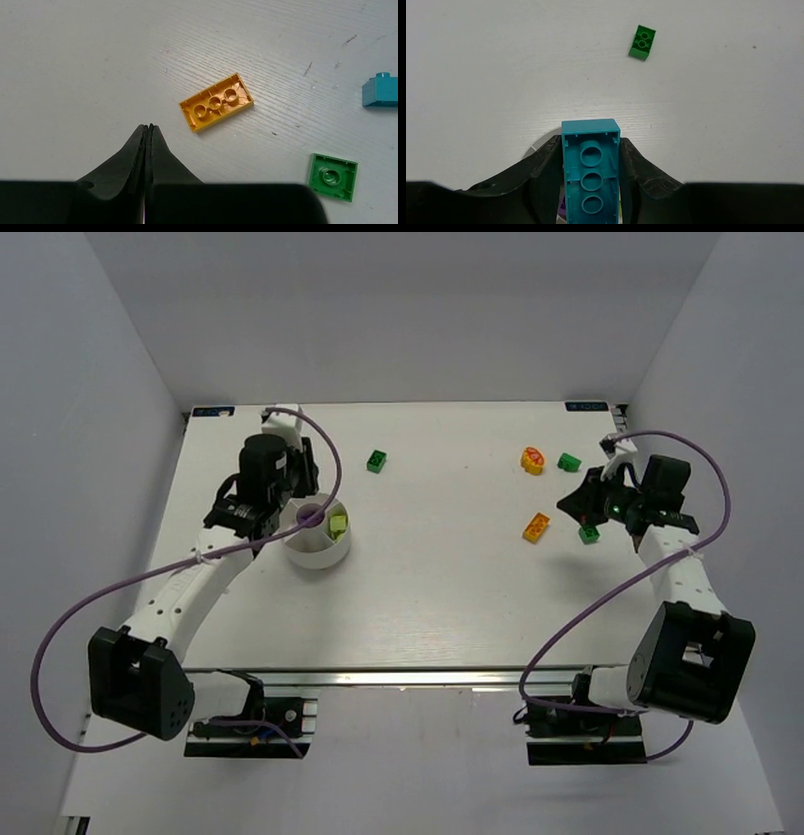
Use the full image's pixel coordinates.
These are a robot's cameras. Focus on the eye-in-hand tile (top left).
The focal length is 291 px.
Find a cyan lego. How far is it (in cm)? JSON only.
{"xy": [379, 90], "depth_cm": 22.5}
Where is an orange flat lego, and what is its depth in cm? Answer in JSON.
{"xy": [216, 101], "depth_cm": 28.2}
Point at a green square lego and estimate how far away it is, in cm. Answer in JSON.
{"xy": [332, 176], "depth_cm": 24.1}
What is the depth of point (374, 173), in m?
0.242
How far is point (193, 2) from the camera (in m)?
0.321
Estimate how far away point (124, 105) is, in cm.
32.8
